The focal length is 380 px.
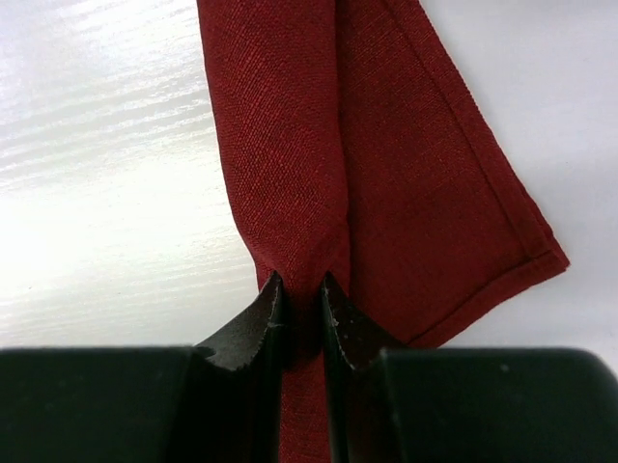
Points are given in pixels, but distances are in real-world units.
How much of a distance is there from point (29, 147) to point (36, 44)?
0.039m

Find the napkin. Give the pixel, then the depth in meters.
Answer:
(291, 145), 0.127 meters

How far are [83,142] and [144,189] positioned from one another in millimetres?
30

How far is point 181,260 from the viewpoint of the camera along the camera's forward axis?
0.546 feet

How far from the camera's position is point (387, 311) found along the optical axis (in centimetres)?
16.8

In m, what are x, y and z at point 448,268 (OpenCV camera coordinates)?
(0.061, 0.016, 0.162)

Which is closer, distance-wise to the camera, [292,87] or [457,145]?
[292,87]

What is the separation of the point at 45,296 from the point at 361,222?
148mm

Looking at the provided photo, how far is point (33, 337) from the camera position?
180 mm

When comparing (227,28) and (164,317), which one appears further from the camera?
(164,317)

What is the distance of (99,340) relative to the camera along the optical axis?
180mm

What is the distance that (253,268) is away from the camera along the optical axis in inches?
6.58

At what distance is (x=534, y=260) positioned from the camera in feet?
0.521

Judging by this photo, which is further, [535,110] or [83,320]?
[83,320]

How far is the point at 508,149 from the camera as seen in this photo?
0.149m

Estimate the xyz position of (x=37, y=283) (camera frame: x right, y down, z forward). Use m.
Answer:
(-0.124, 0.023, 0.171)

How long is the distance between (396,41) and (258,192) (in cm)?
7.5

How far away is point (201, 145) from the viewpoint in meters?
0.151
